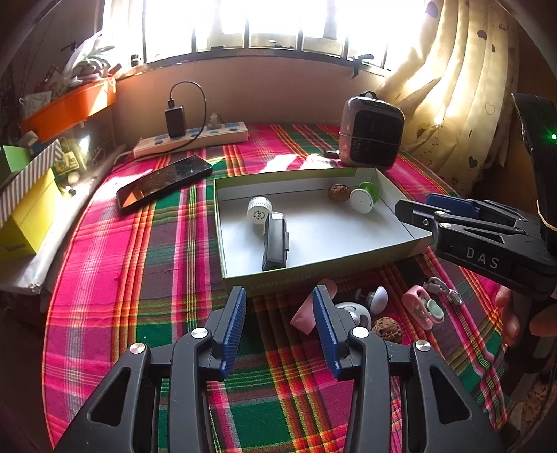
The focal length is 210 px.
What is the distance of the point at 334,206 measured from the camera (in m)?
0.278

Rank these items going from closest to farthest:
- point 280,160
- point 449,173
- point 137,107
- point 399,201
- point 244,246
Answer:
1. point 399,201
2. point 244,246
3. point 280,160
4. point 137,107
5. point 449,173

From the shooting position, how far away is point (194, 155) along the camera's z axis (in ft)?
1.141

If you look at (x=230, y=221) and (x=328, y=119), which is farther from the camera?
(x=328, y=119)

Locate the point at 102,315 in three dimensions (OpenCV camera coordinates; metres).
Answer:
(-0.176, 0.078, 0.150)

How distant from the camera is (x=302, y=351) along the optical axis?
0.501ft

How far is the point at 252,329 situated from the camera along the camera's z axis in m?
0.164

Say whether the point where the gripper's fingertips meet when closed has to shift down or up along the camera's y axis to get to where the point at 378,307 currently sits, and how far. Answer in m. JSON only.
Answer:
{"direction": "down", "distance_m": 0.026}

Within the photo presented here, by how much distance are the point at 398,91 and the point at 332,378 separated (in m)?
0.692

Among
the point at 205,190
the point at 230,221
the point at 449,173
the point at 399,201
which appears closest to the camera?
the point at 399,201

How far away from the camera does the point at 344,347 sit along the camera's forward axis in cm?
7.1

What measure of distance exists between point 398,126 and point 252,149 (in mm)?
278

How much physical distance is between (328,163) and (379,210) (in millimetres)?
139

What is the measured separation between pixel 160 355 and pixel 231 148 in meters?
0.397

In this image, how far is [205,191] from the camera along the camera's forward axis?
289 mm

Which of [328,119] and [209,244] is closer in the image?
[209,244]

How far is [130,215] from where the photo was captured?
24.7 cm

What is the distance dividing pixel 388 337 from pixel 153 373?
0.509ft

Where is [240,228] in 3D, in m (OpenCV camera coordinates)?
(-0.043, -0.010, 0.240)

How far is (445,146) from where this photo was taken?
21.89 inches

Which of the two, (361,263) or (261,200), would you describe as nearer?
(361,263)

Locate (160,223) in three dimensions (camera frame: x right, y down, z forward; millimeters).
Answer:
(-149, -17, 241)

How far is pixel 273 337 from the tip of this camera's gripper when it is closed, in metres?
0.055

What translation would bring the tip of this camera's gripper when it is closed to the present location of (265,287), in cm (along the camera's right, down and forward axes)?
(-1.1, 0.7, 4.5)

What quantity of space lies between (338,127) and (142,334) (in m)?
0.646

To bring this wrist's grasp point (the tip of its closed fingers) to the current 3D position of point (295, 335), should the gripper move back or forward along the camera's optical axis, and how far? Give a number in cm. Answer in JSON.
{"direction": "forward", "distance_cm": 3.2}

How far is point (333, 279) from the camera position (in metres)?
0.200
